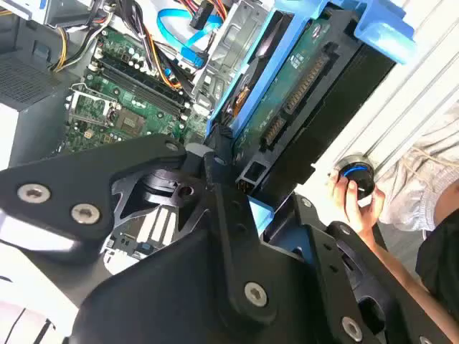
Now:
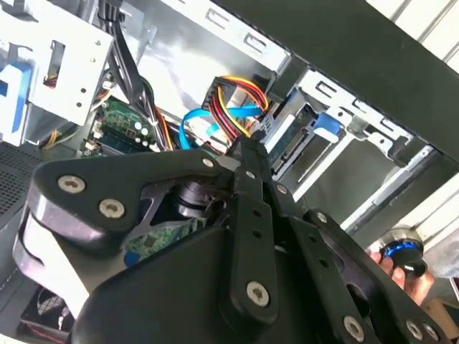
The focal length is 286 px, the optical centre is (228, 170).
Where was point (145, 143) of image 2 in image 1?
[136, 66]
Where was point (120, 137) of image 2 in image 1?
[116, 61]
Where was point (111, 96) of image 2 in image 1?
[110, 25]
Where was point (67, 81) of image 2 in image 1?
out of view
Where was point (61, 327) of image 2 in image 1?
hidden
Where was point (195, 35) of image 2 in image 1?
out of view
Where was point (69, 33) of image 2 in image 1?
out of view
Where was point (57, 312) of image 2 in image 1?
hidden
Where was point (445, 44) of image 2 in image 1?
out of view
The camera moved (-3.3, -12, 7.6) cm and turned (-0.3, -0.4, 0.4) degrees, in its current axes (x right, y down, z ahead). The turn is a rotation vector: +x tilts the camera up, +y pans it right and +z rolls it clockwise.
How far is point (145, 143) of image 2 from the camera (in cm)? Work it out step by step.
In image 1: (136, 66)
Lens distortion: small
With the camera's turn undone = (136, 66) rotated by (0.3, 0.4, -0.4) degrees = (137, 65)
Parallax in y = 65 - 143 = -78 px
Pixels from centre = 65 - 170 = -105 px
Depth = (focal length × move down - pixels from centre × move ahead) / parallax = (286 × (-12) - (-105) × 7.6) / (-78) = (-3432 - (-798)) / (-78) = -2634 / (-78) = 33.8 cm
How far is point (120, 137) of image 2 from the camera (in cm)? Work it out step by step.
In image 1: (116, 61)
Lens distortion: small
With the camera's turn undone = (116, 61) rotated by (0.3, 0.4, -0.4) degrees = (117, 60)
Parallax in y = 60 - 137 = -77 px
Pixels from centre = 60 - 170 = -110 px
Depth = (focal length × move down - pixels from centre × move ahead) / parallax = (286 × (-12) - (-110) × 7.6) / (-77) = (-3432 - (-836)) / (-77) = -2596 / (-77) = 33.7 cm
